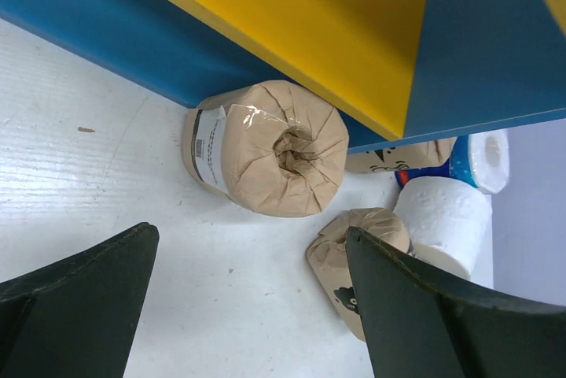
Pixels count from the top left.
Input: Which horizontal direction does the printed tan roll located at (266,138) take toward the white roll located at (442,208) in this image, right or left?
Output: right
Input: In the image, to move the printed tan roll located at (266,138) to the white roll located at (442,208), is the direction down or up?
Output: down
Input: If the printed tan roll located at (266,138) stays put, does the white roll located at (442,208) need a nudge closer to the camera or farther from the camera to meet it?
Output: closer
